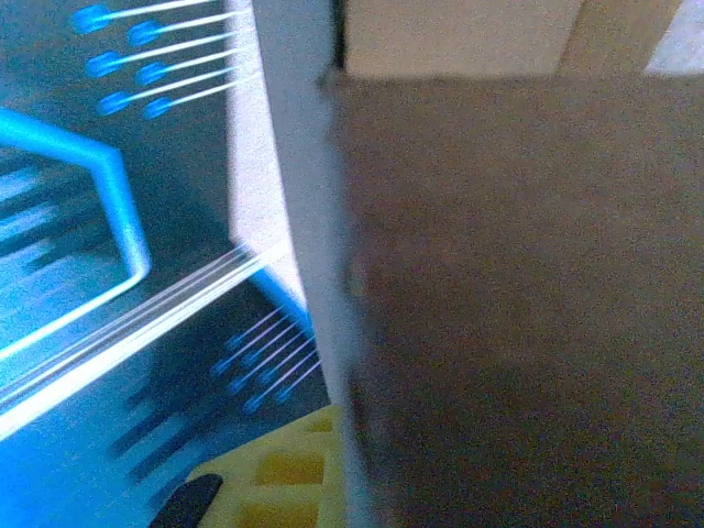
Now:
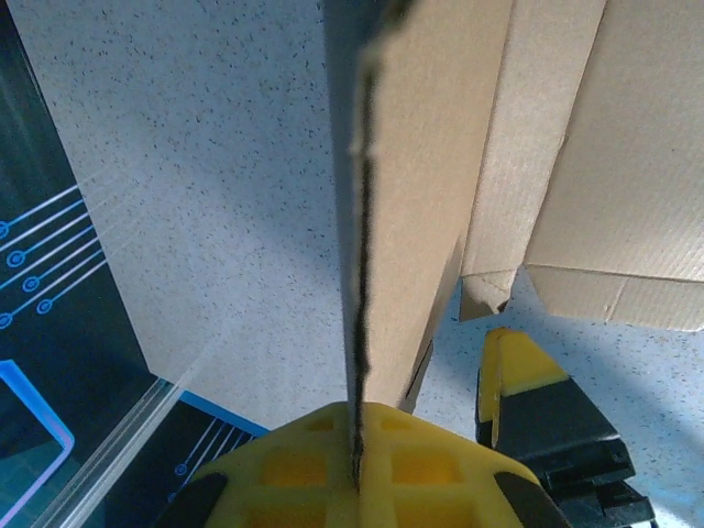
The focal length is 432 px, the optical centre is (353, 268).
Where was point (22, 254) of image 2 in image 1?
[154, 31]
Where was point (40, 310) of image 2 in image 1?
[154, 109]
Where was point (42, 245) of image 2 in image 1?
[177, 30]
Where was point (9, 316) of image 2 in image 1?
[125, 100]
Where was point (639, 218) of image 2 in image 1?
out of view
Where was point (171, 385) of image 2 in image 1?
[248, 258]
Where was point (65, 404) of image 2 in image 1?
[148, 228]
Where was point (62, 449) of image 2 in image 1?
[132, 274]
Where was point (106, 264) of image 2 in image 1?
[230, 89]
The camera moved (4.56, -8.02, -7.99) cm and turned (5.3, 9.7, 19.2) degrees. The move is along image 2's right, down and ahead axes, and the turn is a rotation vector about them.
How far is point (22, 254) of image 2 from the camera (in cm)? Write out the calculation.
Same point in image 1: (154, 31)
Lens distortion: small
With the camera's turn undone = (154, 31) rotated by (-5.3, -9.7, -19.2) degrees = (0, 152)
Shift in y = 152 - 254 = -102 px
Pixels from centre = 152 - 268 = -116 px
Depth = (focal length * move down - pixels from centre * move ahead) / shift = (432 * (-8.02) - (-116) * (-7.99)) / (-102) = (-3464.64 - 926.84) / (-102) = -4391.48 / (-102) = 43.1 cm
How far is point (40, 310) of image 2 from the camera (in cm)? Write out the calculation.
Same point in image 1: (154, 109)
Lens distortion: small
With the camera's turn undone = (154, 109) rotated by (-5.3, -9.7, -19.2) degrees = (24, 230)
Shift in y = 230 - 310 = -80 px
Pixels from centre = 230 - 268 = -38 px
Depth = (focal length * move down - pixels from centre * move ahead) / shift = (432 * (-8.02) - (-38) * (-7.99)) / (-80) = (-3464.64 - 303.62) / (-80) = -3768.26 / (-80) = 47.1 cm
